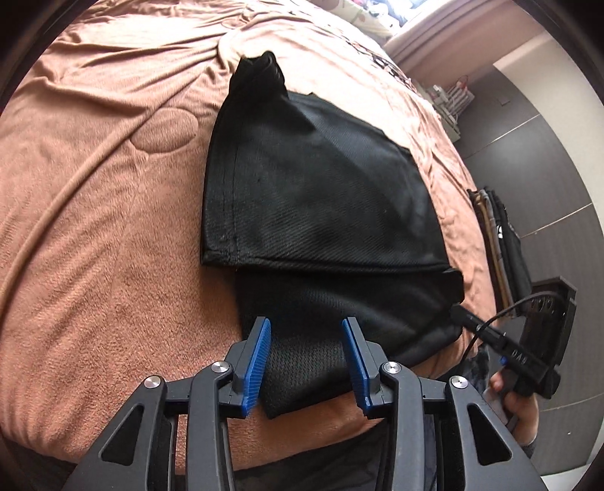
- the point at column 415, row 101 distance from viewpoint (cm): 50
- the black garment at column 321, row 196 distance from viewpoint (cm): 16
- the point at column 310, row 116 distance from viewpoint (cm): 21
